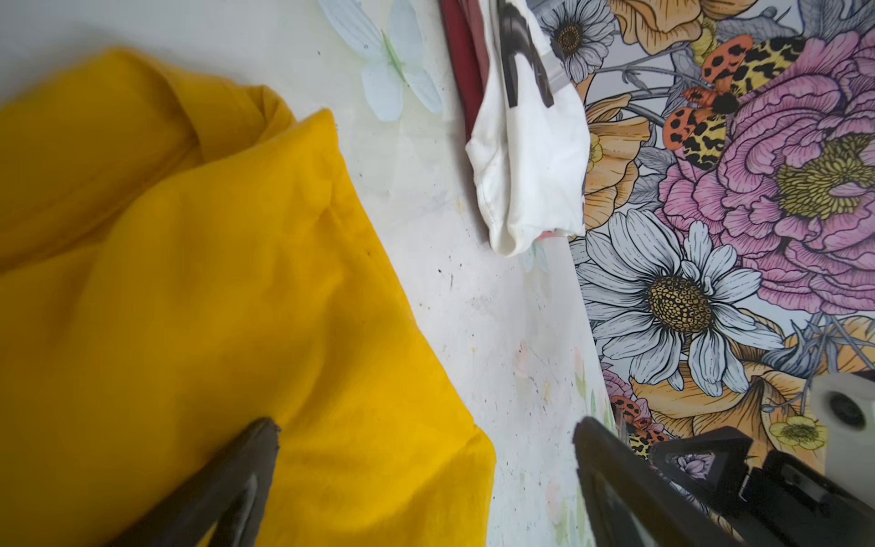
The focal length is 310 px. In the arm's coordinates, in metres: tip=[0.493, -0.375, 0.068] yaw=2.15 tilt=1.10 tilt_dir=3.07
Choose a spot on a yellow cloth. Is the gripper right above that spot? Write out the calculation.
Yellow cloth: pixel (189, 308)
Where the gripper would land: (353, 429)
Error right in the picture ≈ -0.059 m
Error up in the picture ≈ 0.035 m
Picture right, in the arm's axes = (cos(yaw), sin(yaw)) = (cos(2.15), sin(2.15)) = (-0.547, 0.837)
Picture up, in the arm's axes = (-sin(yaw), cos(yaw)) = (-0.837, -0.547)
Move = error right × picture right + error up × picture up = -0.059 × (-0.547, 0.837) + 0.035 × (-0.837, -0.547) = (0.003, -0.069) m
Goal = tip + move = (0.493, -0.375) + (0.003, -0.069) = (0.496, -0.444) m
Length of the move = √(0.003² + (-0.069)²) = 0.069 m
Lined up (within 0.02 m)? 0.069 ≥ 0.02, so no
